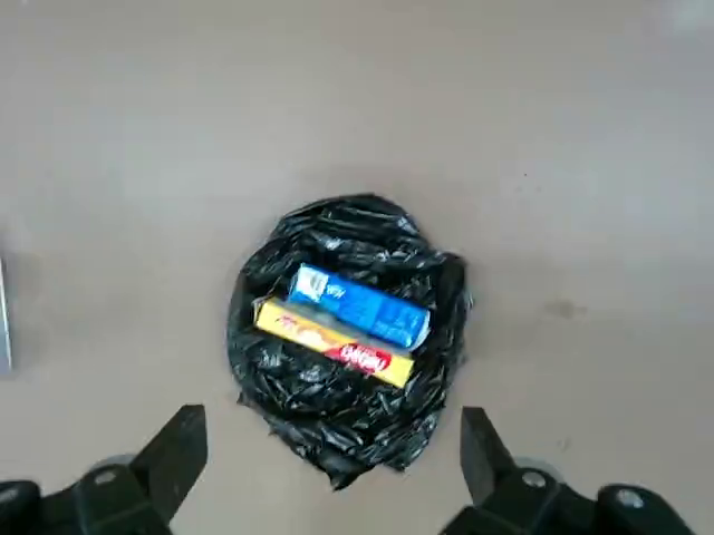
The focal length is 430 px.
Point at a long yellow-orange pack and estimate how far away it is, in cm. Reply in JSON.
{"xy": [301, 326], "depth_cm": 52.7}
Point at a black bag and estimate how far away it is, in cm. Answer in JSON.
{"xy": [346, 420], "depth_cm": 62.2}
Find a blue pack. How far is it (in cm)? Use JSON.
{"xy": [385, 317], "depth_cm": 56.0}
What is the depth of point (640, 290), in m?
0.60
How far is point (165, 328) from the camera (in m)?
0.63
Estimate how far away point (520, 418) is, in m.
0.63
